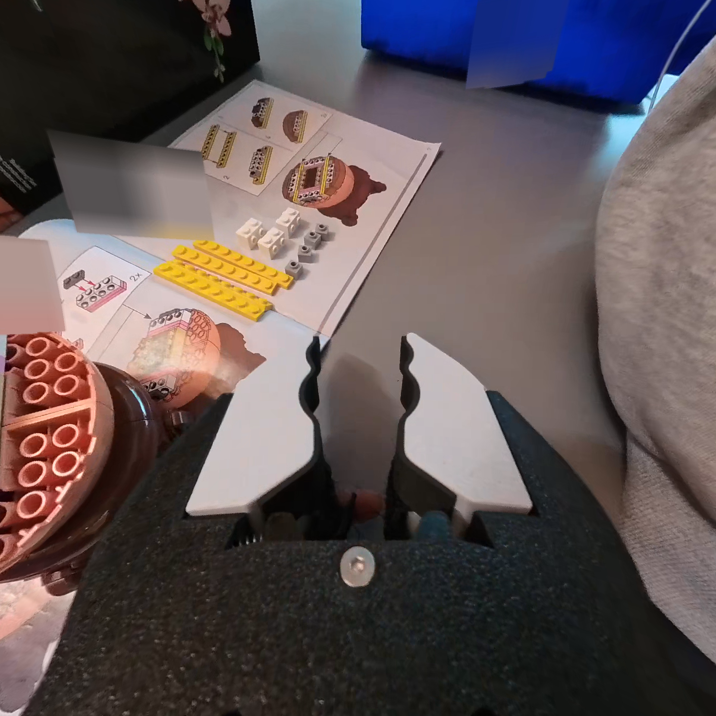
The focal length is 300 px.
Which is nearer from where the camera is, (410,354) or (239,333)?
(410,354)

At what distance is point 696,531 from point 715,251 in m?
0.112

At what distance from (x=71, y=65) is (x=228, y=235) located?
0.119m

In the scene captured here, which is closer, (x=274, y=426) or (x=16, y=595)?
(x=274, y=426)

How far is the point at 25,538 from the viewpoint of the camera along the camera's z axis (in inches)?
2.99

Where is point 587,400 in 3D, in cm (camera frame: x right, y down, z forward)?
(12.9, 2.4, 16.8)

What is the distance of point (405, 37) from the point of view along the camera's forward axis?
272 mm

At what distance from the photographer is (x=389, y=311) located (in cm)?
18.1

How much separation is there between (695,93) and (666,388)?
0.370 ft

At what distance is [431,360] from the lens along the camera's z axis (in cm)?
10.7

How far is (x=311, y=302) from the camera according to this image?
0.177 metres

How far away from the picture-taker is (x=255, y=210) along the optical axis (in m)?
0.203

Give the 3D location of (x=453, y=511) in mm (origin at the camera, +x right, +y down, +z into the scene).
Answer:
(20, 33, 64)

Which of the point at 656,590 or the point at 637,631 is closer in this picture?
the point at 637,631

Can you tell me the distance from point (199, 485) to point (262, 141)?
25.9cm

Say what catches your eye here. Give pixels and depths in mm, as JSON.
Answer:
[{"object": "black box", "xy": [116, 57], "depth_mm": 185}, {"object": "open instruction booklet", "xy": [371, 162], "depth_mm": 233}]

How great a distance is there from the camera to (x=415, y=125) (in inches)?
10.20

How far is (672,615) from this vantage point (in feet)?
0.411
